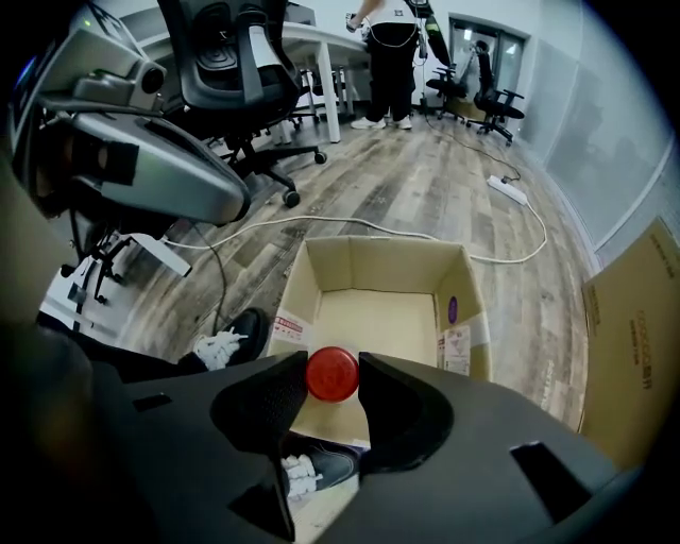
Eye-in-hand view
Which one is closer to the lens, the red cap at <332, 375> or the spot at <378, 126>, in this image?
The red cap at <332, 375>
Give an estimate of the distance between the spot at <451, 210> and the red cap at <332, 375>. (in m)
0.648 meters
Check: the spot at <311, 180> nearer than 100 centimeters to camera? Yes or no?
Yes
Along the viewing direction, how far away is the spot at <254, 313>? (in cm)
34.7 centimeters
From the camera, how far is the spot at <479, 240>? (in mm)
412 millimeters
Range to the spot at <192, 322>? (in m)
0.397 meters
